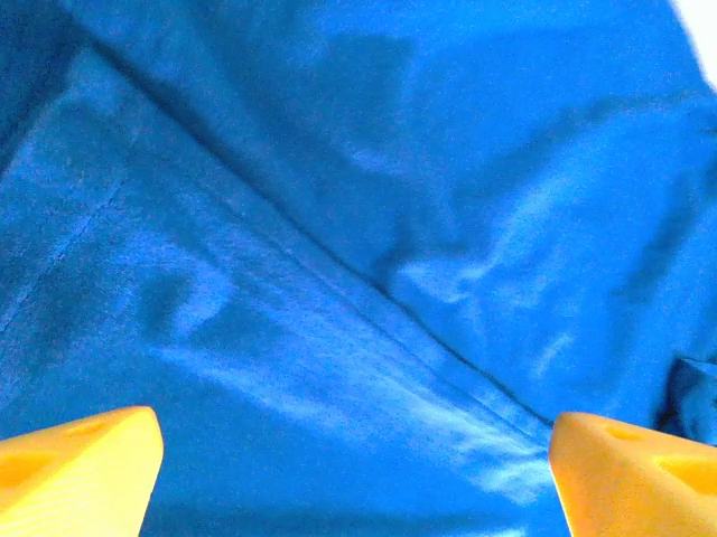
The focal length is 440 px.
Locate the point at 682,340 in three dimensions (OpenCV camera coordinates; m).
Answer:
(0.256, 0.053, 0.336)

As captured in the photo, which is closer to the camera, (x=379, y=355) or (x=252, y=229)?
(x=252, y=229)

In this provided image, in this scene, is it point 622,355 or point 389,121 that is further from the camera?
point 622,355

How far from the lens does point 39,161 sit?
102 millimetres

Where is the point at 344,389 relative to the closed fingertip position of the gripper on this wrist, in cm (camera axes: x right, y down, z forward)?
(-0.3, 0.9, 6.7)

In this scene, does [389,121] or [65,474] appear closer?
[65,474]

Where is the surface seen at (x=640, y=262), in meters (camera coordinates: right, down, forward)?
(0.178, -0.006, 0.269)

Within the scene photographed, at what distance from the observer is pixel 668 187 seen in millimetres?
278

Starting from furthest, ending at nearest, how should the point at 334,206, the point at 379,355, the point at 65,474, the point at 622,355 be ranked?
the point at 622,355 → the point at 379,355 → the point at 334,206 → the point at 65,474

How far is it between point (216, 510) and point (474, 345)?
0.12 metres

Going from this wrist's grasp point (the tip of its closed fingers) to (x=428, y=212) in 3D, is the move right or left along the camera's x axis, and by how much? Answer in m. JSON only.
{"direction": "right", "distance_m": 0.029}

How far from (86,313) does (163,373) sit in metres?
0.03

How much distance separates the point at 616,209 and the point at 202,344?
9.16 inches

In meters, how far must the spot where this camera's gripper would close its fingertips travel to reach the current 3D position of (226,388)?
0.06

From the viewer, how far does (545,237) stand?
21.1 centimetres

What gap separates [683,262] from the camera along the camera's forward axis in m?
0.31

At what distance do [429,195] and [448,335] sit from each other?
59 millimetres

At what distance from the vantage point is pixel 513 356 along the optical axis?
212mm

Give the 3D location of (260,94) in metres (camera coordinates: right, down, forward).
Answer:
(-0.026, -0.051, 0.127)

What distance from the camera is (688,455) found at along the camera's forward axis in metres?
0.07

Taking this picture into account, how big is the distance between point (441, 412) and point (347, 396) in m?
0.05

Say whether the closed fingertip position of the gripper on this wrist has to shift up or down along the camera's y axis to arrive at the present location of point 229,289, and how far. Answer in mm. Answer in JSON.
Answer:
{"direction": "up", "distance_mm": 29}

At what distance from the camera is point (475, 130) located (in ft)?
0.58

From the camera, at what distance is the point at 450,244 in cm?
17.6

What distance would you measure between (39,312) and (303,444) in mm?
91

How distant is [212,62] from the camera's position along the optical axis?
118 millimetres

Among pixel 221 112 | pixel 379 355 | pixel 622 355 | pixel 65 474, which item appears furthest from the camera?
pixel 622 355
